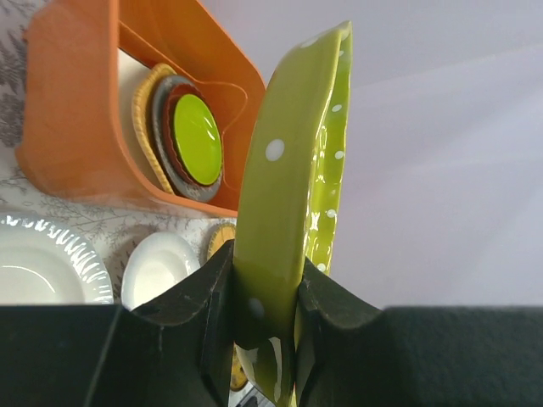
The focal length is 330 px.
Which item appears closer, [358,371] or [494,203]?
[358,371]

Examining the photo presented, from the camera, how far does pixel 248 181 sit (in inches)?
4.13

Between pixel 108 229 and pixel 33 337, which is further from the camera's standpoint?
pixel 108 229

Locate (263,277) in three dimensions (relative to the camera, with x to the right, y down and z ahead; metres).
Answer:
(0.000, 0.022, 0.103)

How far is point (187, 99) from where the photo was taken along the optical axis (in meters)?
0.535

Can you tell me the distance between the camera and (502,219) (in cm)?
75.4

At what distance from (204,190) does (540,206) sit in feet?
2.394

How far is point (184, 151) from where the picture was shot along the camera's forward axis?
0.517 m

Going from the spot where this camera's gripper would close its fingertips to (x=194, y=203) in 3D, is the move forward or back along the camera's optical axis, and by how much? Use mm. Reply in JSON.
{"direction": "forward", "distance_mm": 216}

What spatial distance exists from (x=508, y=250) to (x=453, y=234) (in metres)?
0.116

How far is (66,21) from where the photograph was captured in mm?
321

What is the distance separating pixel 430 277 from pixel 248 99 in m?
0.608

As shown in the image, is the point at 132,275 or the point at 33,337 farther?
the point at 132,275

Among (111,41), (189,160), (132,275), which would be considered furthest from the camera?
(189,160)

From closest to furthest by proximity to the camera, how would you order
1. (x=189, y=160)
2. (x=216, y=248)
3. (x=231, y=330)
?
(x=231, y=330), (x=189, y=160), (x=216, y=248)

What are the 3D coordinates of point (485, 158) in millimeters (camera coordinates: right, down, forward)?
(516, -112, 770)

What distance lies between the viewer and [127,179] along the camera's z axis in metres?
0.298

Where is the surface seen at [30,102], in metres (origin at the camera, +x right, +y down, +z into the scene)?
(-0.245, -0.109, 0.343)

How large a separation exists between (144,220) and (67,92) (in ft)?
0.834

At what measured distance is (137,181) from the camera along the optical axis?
296mm

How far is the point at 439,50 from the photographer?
732 millimetres

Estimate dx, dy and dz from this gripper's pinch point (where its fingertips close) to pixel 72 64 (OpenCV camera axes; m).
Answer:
(-0.178, -0.151, 0.158)

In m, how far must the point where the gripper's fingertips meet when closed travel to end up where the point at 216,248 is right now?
0.554

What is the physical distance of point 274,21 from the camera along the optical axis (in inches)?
22.70

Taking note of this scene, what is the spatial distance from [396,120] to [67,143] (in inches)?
30.44

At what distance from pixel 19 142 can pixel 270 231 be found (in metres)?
0.385

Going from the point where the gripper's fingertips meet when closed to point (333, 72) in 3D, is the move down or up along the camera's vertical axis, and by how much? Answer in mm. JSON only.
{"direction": "up", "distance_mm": 61}
